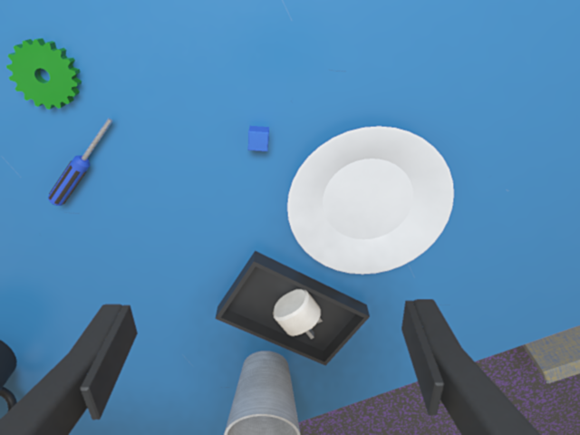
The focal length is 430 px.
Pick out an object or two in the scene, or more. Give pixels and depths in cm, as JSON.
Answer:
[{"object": "plate", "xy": [371, 199], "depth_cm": 42.5}, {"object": "tray", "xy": [265, 296], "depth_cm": 48.5}, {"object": "gear", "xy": [33, 79], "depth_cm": 36.0}, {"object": "cube", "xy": [258, 138], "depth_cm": 37.9}, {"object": "cup", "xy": [264, 398], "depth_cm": 45.9}, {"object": "screwdriver", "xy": [74, 172], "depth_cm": 39.5}]

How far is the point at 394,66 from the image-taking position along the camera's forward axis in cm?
36.7

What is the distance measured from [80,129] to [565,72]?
17.09 inches

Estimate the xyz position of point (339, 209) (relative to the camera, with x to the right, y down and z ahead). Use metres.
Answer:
(0.050, -0.008, 0.430)

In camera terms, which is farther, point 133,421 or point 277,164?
point 133,421

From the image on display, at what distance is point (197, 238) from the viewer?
450 mm

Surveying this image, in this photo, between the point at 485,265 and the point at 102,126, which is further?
the point at 485,265

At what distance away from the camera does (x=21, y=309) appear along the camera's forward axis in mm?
494

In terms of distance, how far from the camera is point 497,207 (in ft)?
1.43

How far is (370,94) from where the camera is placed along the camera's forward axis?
379 mm

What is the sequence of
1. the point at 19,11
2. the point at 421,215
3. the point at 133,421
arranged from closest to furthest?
1. the point at 19,11
2. the point at 421,215
3. the point at 133,421

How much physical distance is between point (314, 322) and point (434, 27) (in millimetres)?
302

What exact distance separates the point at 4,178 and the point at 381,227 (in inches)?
14.73

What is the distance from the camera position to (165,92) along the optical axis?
0.38 metres

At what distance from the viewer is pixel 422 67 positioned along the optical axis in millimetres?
368

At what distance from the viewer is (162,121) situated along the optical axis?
15.30 inches

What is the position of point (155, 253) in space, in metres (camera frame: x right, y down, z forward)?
(-0.144, 0.038, 0.458)

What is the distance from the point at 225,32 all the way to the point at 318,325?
1.092ft
